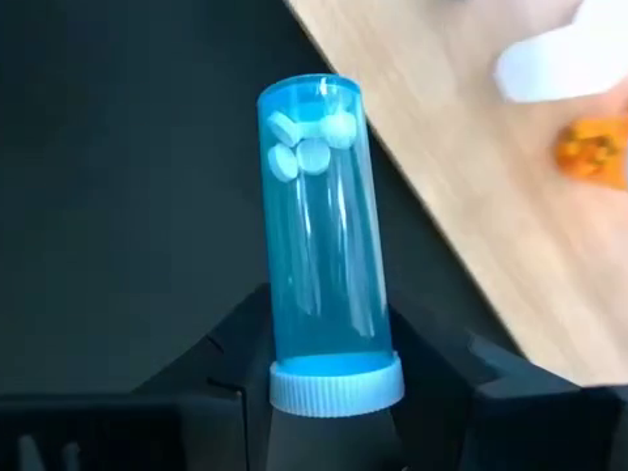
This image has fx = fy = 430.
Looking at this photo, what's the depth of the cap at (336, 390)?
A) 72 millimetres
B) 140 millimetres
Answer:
A)
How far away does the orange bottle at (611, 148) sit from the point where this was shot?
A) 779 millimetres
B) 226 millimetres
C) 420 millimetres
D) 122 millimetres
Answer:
B)
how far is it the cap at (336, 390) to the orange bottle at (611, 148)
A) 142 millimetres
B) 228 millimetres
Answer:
B)
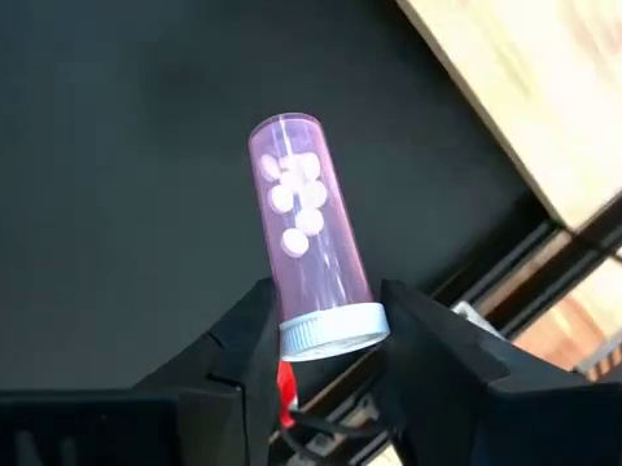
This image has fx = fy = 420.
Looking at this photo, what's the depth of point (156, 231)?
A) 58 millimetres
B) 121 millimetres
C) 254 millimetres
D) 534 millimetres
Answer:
C)
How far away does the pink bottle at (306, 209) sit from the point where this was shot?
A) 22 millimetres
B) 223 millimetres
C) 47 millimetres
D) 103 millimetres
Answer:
D)
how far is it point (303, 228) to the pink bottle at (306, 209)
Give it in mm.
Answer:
5 millimetres
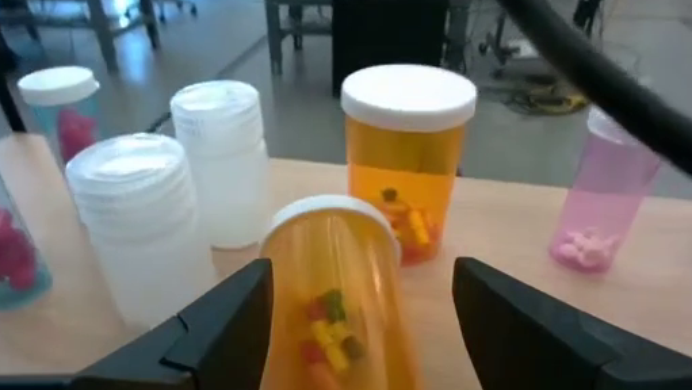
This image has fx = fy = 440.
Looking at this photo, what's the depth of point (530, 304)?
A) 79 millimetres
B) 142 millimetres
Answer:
A)
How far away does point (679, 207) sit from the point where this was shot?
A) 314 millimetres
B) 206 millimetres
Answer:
B)
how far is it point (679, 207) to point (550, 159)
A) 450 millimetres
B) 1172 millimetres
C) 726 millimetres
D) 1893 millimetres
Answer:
D)
